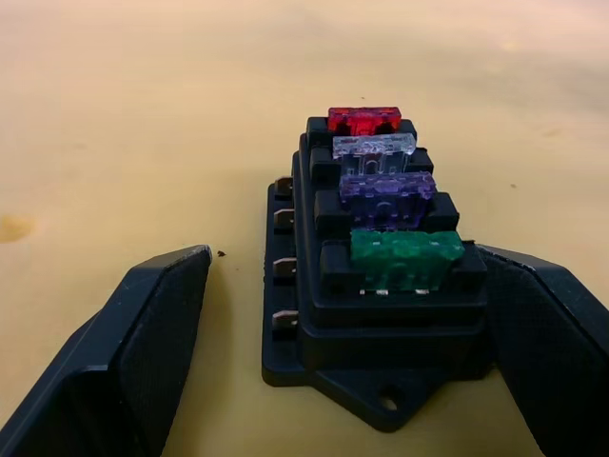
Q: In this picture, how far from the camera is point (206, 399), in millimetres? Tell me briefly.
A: Point (206, 399) is at a depth of 81 millimetres.
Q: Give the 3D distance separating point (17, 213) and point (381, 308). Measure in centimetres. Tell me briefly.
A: The straight-line distance between point (17, 213) and point (381, 308) is 11.6 centimetres.
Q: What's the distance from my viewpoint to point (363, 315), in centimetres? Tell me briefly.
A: Seen from the camera, point (363, 315) lies at a depth of 7.2 centimetres.
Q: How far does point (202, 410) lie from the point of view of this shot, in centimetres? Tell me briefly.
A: Point (202, 410) has a depth from the camera of 7.9 centimetres.
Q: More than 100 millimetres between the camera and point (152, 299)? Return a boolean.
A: false
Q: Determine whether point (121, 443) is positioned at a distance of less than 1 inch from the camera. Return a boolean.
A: false
